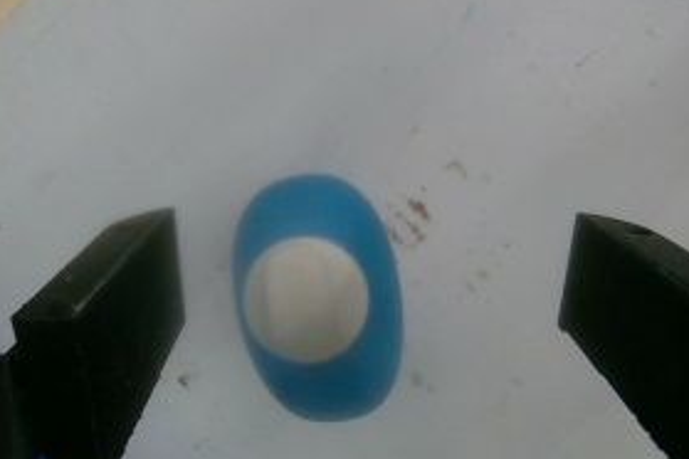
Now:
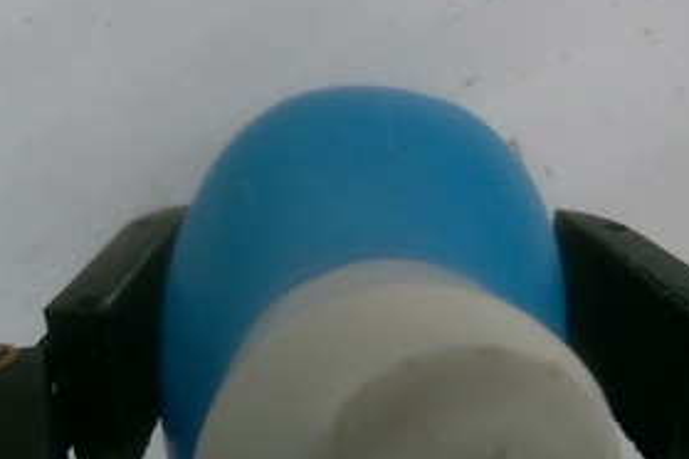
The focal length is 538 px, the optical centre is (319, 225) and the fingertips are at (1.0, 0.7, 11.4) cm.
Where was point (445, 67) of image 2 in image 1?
[395, 125]
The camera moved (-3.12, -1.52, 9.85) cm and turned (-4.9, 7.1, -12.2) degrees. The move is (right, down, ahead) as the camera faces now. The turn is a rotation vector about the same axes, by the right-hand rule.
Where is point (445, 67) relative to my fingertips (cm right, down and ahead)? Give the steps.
Same point in image 1: (395, 125)
Lens distortion: small
Corrected for the turn = (395, 125) rotated by (4.9, -7.1, 12.2) degrees = (353, 90)
Shift in x = 353 − 445 = -92 px
Pixels from centre = 353 − 319 = 34 px
Depth = (focal length × move right − pixels from centre × move ahead) / shift = (538 × (-3.12) − 34 × 9.85) / (-92) = (-1678.56 − 334.9) / (-92) = -2013.46 / (-92) = 21.9 cm
Right of the camera = (x − centre x) × depth / focal length = (445 − 319) × 21.9 / 538 = 5.1 cm
Down from the camera = (y − centre y) × depth / focal length = (67 − 225) × 21.9 / 538 = -6.4 cm
From the fingertips = (right, down, depth) − fingertips = (5.1, -6.4, 21.9) − (1.0, 0.7, 11.4) = (4.1, -7.1, 10.5) cm
Would closing now pinch that exact spot? no
